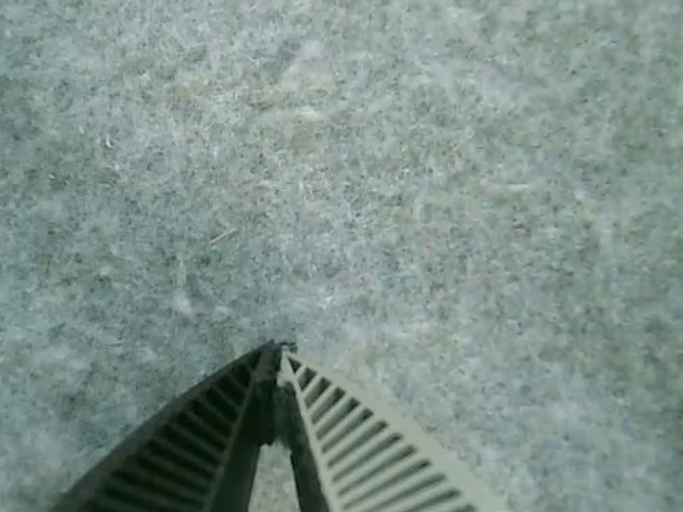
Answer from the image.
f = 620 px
For this image, determine the depth of pixel x=168, y=50.
A. 14.2cm B. 6.7cm
Answer: A
Check which of pixel x=520, y=493 and pixel x=173, y=485 is farther from the camera.
A. pixel x=520, y=493 B. pixel x=173, y=485
Answer: A
Pixel x=521, y=427 is how far from pixel x=168, y=50?
A. 11.5cm B. 22.2cm
Answer: A
